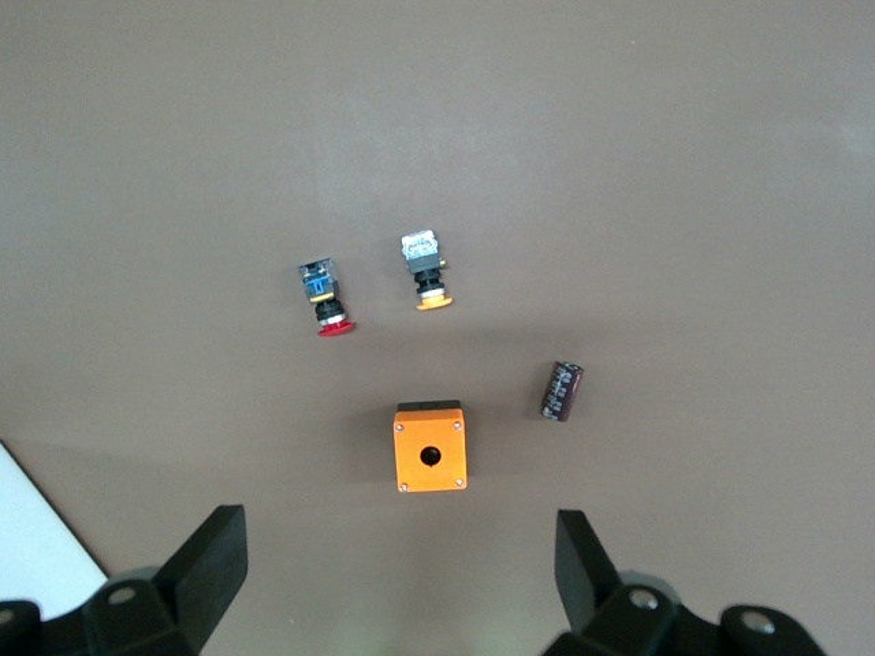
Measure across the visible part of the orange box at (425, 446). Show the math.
True size ≈ 7.2 cm
Edges: (396, 448), (465, 444)
Size in pixels = √((465 - 396)² + (448 - 444)²) = 69 px
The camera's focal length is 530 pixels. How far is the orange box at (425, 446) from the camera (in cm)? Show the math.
Distance from the camera = focal length · true size / size in pixels = 530 · 7.2 / 69 = 55.3 cm
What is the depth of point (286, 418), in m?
0.602
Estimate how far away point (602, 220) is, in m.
0.566
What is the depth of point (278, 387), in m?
0.595
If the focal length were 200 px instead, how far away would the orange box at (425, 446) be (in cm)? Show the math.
Distance from the camera = focal length · true size / size in pixels = 200 · 7.2 / 69 = 20.9 cm
